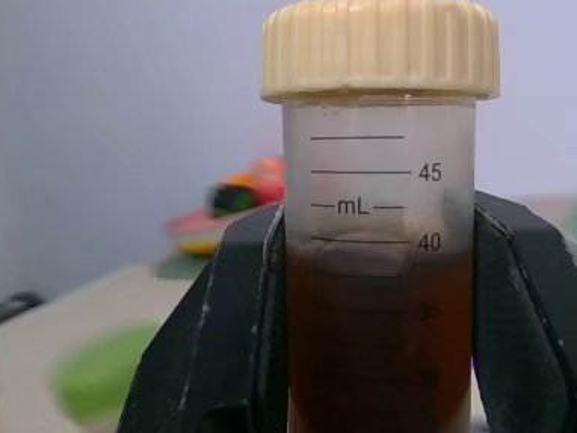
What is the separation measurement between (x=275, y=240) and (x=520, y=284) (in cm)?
3.3

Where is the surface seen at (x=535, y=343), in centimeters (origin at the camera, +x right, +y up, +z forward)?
(2.7, -1.4, 6.4)

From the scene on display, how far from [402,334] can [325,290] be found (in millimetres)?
11

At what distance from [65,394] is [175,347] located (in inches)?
4.29

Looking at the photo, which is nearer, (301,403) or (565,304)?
(565,304)

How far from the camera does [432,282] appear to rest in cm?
7.7

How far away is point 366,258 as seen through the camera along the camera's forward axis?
0.077 meters

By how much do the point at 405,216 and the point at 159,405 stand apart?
0.119 feet

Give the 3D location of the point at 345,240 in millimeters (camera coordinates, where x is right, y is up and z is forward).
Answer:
(7, -3, 77)

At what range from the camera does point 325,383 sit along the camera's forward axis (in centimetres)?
8.3

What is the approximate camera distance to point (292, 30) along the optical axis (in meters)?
0.075

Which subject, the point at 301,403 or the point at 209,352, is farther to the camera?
the point at 301,403

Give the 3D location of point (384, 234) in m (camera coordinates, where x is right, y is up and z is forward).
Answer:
(0.012, -0.002, 0.075)

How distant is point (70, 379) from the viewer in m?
0.161

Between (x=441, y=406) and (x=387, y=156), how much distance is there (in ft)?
0.116

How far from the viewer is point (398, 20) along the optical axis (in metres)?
0.070

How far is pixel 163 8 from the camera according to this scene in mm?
817

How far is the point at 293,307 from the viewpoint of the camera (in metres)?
0.084

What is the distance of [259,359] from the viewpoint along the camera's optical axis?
0.064m

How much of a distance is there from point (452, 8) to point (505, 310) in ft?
0.126

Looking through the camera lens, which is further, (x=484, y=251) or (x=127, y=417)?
(x=484, y=251)
